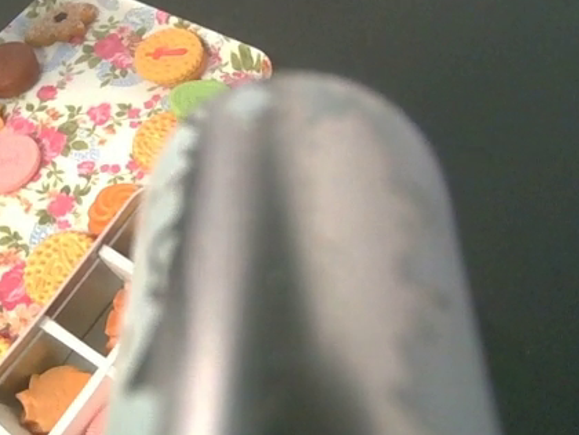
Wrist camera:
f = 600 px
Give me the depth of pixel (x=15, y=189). Roughly 38.0 centimetres from the viewpoint.
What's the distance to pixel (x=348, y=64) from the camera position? I'd say 40.6 centimetres.
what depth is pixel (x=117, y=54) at The camera is 43.1 centimetres from pixel (x=117, y=54).
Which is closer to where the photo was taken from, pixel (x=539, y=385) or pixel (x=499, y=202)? Pixel (x=539, y=385).
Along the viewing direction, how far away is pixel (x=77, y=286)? Pixel (x=77, y=286) sits about 30.4 centimetres away.
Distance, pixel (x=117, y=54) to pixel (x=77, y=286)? Straight line: 20.2 centimetres.
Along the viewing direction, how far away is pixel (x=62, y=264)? Pixel (x=62, y=264) sits about 34.1 centimetres away.
